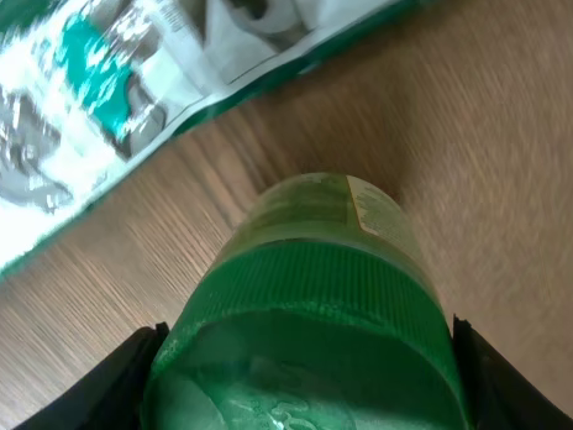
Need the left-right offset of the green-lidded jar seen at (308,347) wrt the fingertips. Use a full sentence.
The off-center distance of the green-lidded jar seen at (308,347) from the gripper centerline is 2 millimetres right.

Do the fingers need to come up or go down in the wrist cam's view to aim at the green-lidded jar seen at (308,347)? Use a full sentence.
Per the wrist feed, pointing the jaws at the green-lidded jar seen at (308,347) needs a move up.

